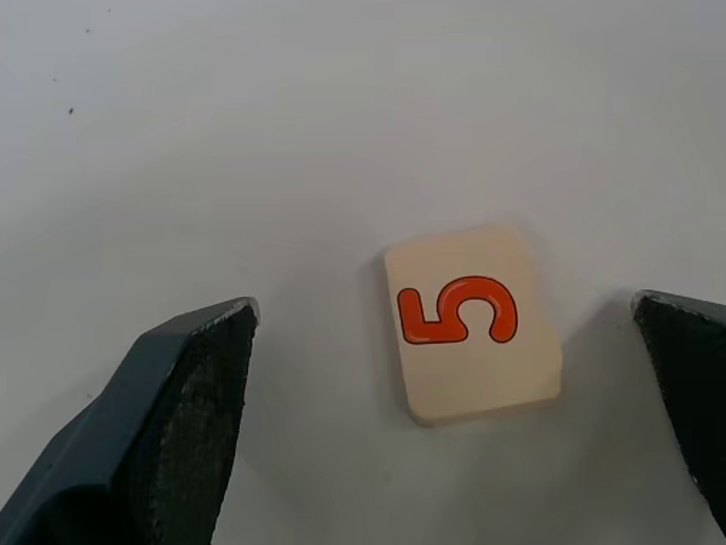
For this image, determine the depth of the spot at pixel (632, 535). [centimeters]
About 8.6 cm.
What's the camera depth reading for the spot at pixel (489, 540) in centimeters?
About 9.0 cm.
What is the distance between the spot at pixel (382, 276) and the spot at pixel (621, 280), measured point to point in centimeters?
About 4.8 cm.
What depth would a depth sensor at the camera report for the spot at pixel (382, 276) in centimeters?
About 11.6 cm.
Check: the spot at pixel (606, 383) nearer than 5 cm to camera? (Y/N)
N.
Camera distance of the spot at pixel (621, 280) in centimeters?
About 10.9 cm.
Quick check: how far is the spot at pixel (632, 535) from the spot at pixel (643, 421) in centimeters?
About 1.9 cm.
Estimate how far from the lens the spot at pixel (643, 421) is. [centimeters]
About 9.5 cm.
